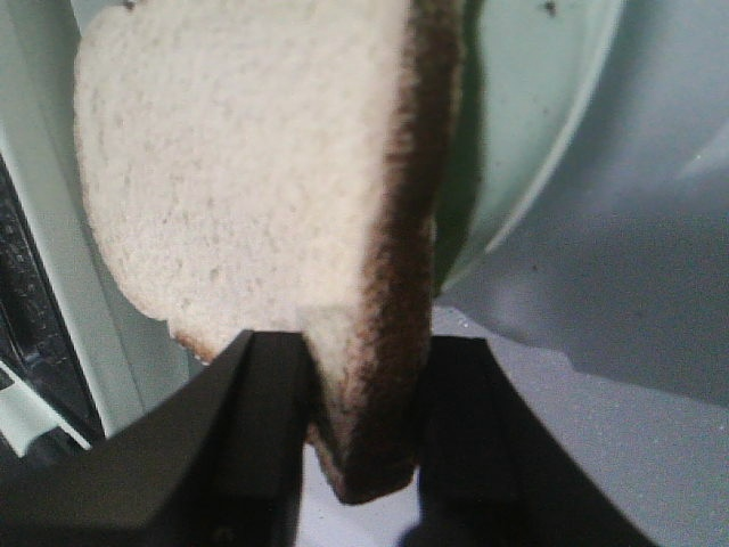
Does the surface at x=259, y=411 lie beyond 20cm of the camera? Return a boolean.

False

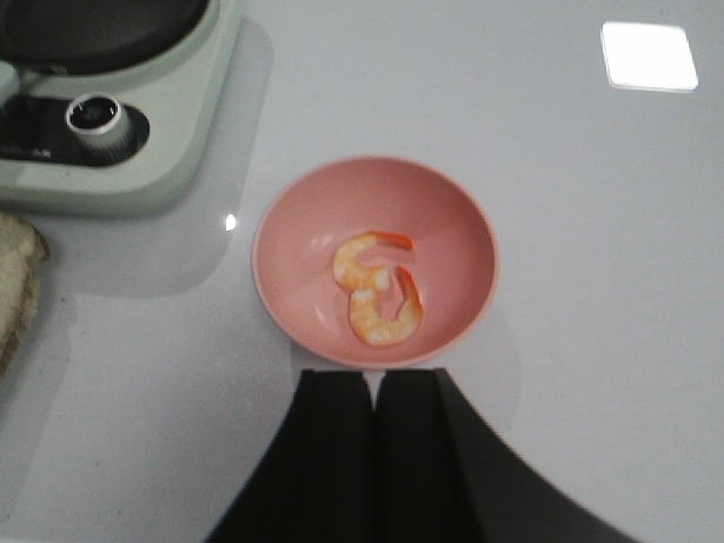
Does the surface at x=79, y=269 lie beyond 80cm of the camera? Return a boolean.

False

